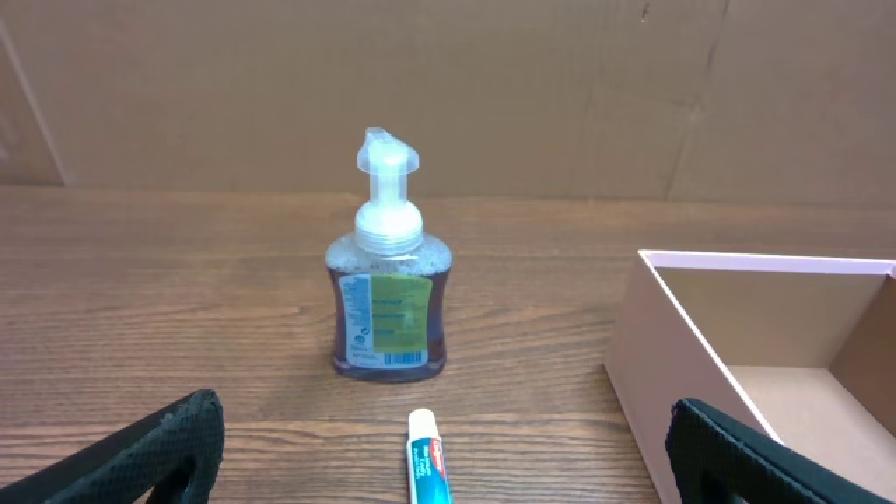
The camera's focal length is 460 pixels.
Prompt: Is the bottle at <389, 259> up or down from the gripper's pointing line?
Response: In the gripper's own frame, pointing straight at the bottle at <389, 259> requires the gripper to move down.

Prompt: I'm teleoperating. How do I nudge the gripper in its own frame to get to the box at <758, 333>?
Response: The TCP reaches the box at <758, 333> after a tool-frame translation of 23.9 cm right, 13.7 cm down and 21.6 cm forward.

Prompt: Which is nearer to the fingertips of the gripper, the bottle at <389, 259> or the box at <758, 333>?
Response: The fingertips lie closer to one of the bottle at <389, 259> and the box: the bottle.

